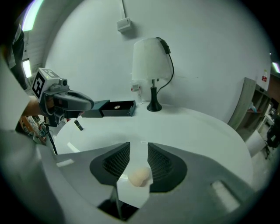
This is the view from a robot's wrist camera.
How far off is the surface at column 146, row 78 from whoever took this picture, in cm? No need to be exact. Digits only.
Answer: 24
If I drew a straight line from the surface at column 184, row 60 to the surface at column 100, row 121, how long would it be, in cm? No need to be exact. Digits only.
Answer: 65
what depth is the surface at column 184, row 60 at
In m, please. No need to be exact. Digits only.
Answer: 0.30
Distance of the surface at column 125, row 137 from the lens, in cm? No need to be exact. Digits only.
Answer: 27
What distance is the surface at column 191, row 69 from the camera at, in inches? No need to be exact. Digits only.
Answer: 12
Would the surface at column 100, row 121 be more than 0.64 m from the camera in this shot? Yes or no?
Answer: No.
